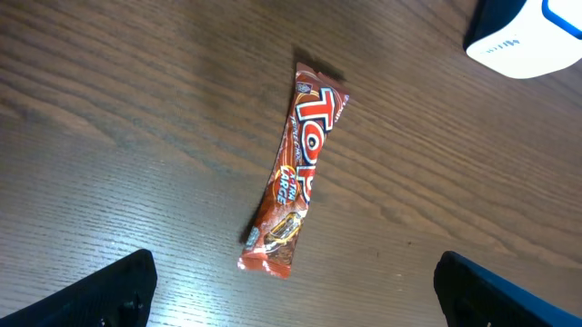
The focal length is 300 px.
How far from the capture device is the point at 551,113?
343 millimetres

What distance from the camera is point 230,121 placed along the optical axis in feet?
0.79

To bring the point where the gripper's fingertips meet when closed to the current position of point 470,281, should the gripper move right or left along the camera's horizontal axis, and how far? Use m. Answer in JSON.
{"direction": "right", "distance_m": 0.048}

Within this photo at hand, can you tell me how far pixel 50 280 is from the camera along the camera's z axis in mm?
218

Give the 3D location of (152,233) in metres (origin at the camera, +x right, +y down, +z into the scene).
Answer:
(-0.113, 0.056, 0.235)

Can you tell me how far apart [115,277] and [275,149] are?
7.24 inches

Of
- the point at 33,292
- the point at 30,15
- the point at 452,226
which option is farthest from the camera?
the point at 452,226

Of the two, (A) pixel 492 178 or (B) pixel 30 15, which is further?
(A) pixel 492 178

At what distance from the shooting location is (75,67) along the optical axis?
20.5cm

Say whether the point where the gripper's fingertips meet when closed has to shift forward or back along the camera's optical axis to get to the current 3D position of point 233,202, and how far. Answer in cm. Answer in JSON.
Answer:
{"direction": "forward", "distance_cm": 15.5}

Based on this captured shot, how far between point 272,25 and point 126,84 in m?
0.12

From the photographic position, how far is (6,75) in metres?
0.20

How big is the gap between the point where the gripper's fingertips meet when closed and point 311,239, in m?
0.19

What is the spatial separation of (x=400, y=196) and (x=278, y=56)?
180 mm

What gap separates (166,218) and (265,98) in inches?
4.96

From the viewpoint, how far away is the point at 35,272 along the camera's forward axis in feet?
0.71

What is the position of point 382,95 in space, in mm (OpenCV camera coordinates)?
(83, -64, 277)

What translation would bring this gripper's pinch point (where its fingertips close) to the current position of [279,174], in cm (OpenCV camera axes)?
(-1.1, -2.5, 15.4)

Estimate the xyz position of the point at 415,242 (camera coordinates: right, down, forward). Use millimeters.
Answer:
(129, 82, 311)

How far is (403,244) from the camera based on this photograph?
0.31 meters

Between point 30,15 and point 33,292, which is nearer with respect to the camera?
point 30,15

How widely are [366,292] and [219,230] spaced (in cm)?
16.5

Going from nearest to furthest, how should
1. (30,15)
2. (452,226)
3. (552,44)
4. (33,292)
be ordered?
(30,15), (33,292), (552,44), (452,226)

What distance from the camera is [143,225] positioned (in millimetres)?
232

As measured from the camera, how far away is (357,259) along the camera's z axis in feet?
0.96

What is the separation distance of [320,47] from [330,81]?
0.127 feet

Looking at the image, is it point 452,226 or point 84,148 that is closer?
point 84,148
